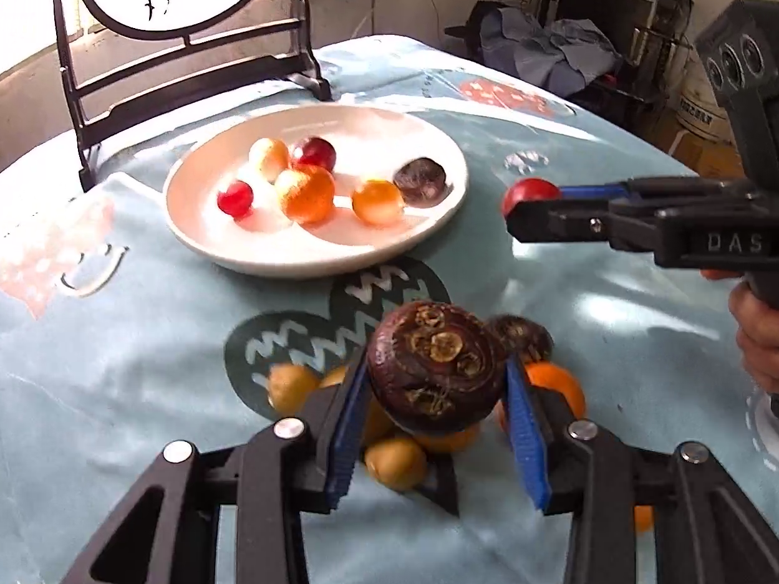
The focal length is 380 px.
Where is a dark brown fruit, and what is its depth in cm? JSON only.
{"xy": [436, 363], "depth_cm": 10.3}
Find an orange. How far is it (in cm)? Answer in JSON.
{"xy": [304, 191], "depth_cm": 24.9}
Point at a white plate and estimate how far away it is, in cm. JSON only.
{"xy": [373, 143], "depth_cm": 37.6}
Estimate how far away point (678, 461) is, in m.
0.060
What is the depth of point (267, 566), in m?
0.040
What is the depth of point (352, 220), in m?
0.284
